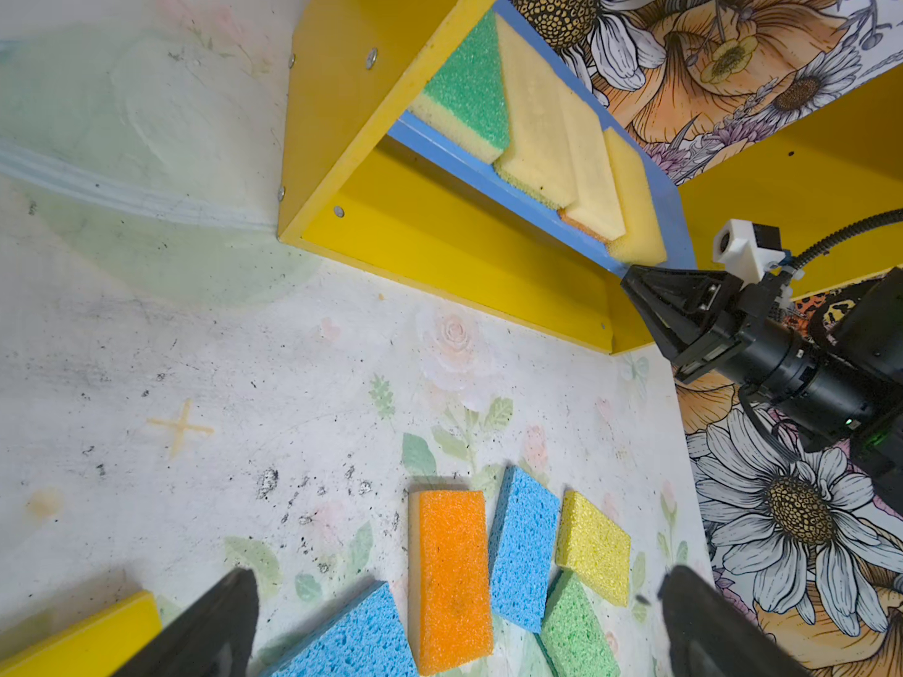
Suppose the orange rectangular sponge seen at (449, 616) and the green sponge seen at (585, 670) swapped spots. In the image, which side of the green sponge seen at (585, 670) would the orange rectangular sponge seen at (449, 616) then be on: right or left?
A) left B) right
=> B)
Which side of the gripper, left or right, faces toward the green sponge seen at (585, 670) in the camera image?
A) right B) left
=> A)
If the pale tan sponge seen at (639, 248) slides left in the image, does the sideways gap between it and the orange rectangular sponge seen at (449, 616) get smaller?
A) yes B) no
=> A)
Suppose the arm on whichever side of the frame is closer handles the pale tan sponge seen at (639, 248). Is that the left-side arm?
A) yes B) no
=> B)
